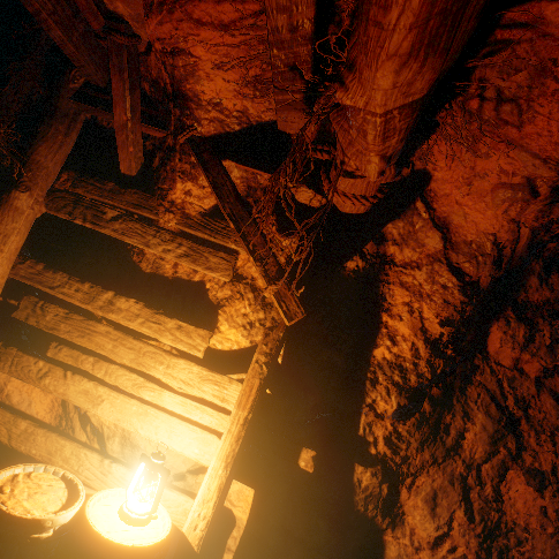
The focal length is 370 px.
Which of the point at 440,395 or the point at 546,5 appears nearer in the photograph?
the point at 546,5

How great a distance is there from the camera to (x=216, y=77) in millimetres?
2676

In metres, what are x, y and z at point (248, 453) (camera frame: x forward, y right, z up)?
(3.15, -0.27, -1.44)

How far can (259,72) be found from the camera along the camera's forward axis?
267 cm

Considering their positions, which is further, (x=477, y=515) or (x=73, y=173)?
(x=73, y=173)

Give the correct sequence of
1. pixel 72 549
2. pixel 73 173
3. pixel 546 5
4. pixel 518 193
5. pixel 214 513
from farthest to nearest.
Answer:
pixel 73 173 > pixel 214 513 > pixel 518 193 > pixel 72 549 > pixel 546 5

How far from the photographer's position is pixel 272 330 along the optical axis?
9.78 ft

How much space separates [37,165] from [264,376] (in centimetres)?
279

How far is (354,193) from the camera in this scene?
2.58m

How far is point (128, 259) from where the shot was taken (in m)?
3.58

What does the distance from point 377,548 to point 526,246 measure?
9.85 feet

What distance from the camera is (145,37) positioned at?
9.03 feet

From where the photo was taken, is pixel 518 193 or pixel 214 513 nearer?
pixel 518 193

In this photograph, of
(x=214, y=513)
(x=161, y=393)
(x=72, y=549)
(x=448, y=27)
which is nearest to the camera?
(x=448, y=27)

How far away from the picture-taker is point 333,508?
3.41 metres

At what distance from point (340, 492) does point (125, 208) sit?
3273 mm

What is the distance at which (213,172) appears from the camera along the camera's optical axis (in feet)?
9.85

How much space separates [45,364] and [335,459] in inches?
108

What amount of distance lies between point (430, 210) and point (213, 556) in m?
3.80

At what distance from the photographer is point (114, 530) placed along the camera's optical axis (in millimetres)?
2408

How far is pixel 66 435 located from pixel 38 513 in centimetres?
172

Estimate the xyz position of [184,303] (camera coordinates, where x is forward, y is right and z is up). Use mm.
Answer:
(3509, -907, -222)

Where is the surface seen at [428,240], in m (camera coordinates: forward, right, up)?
(3.20, 1.27, 0.35)
